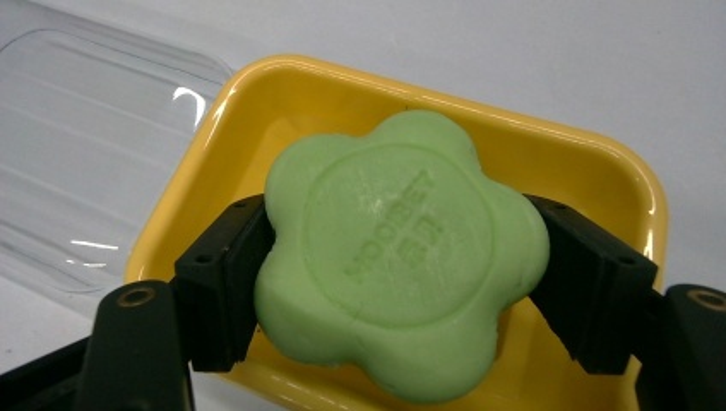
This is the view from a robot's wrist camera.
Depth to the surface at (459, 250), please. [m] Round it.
Looks like 0.07 m.
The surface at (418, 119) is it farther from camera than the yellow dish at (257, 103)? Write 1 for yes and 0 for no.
0
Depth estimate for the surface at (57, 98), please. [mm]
About 161 mm.
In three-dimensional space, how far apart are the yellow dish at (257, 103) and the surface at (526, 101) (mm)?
It's about 103 mm.
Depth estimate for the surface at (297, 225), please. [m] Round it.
0.07 m.
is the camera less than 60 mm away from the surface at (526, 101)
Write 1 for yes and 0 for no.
0
